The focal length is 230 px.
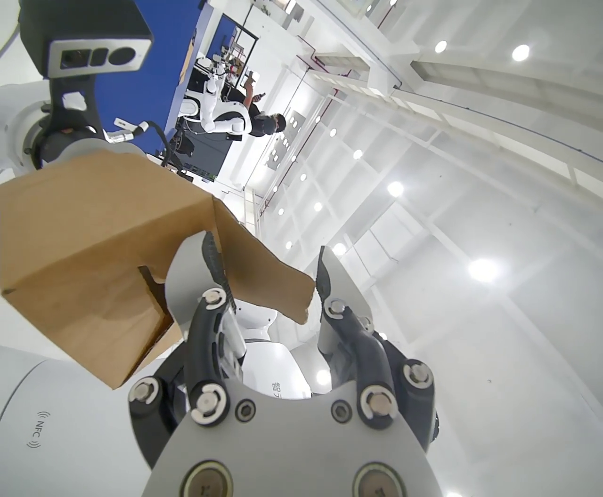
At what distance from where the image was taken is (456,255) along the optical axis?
13.023 ft

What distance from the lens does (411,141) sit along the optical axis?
5.380 meters

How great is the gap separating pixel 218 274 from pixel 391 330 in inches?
201.39

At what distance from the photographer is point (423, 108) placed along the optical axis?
15.981 feet

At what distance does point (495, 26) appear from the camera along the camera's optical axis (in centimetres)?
333.8

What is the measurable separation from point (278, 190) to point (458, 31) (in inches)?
264.41

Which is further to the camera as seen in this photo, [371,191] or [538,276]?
[371,191]

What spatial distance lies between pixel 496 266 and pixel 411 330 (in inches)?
70.47

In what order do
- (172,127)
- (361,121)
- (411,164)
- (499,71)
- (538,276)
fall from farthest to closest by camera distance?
(361,121)
(411,164)
(499,71)
(538,276)
(172,127)

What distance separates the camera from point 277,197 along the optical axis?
9092 mm

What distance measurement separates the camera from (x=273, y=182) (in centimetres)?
910.9

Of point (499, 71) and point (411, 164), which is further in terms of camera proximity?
point (411, 164)

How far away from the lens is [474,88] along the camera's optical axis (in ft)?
13.689

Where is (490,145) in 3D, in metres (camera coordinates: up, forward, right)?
(2.081, 4.022, 3.729)

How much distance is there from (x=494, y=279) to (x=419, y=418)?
182.22 inches

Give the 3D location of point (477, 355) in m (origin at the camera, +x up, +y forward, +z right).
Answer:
(-1.515, 3.226, 2.768)

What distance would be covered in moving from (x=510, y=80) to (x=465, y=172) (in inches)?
64.02

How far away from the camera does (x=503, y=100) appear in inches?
146.55

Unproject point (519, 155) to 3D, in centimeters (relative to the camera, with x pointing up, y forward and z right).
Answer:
(173.3, 362.5, 393.9)

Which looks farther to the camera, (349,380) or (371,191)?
(371,191)

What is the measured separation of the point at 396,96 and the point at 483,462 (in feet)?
24.087

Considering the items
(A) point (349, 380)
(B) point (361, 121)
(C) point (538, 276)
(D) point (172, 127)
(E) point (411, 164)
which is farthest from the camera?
(B) point (361, 121)

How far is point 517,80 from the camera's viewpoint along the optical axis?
3269 mm
